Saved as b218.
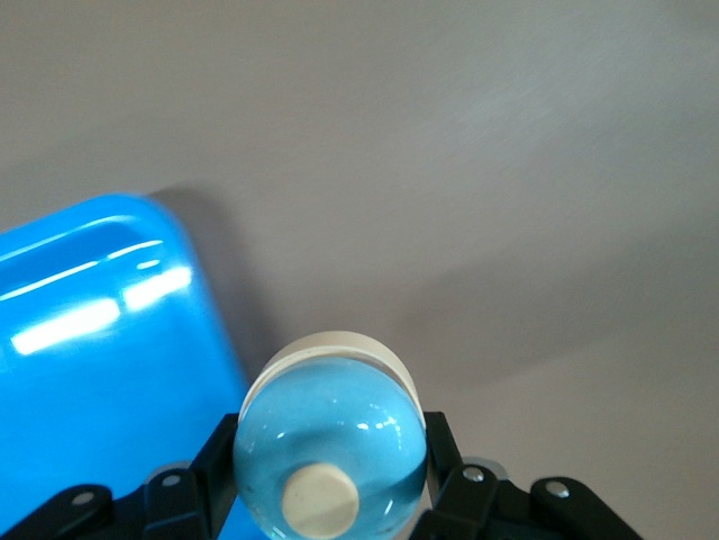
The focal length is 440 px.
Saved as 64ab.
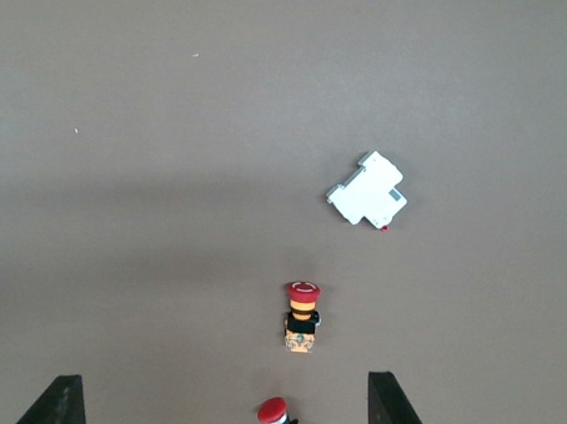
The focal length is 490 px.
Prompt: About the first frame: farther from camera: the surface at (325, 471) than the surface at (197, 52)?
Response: no

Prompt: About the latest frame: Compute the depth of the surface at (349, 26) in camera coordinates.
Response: approx. 546 mm

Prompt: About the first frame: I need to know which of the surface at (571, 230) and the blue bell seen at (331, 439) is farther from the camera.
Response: the surface at (571, 230)

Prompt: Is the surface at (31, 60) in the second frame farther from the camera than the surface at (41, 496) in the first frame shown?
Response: yes

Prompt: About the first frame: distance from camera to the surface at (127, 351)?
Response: approx. 253 mm

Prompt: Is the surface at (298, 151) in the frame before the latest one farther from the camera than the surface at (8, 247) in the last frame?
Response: no

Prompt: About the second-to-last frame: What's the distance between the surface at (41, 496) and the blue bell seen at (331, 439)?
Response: approx. 263 mm

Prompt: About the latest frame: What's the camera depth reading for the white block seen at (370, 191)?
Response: approx. 538 mm

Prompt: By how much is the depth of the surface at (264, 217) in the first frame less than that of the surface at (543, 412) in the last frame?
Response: 368 mm

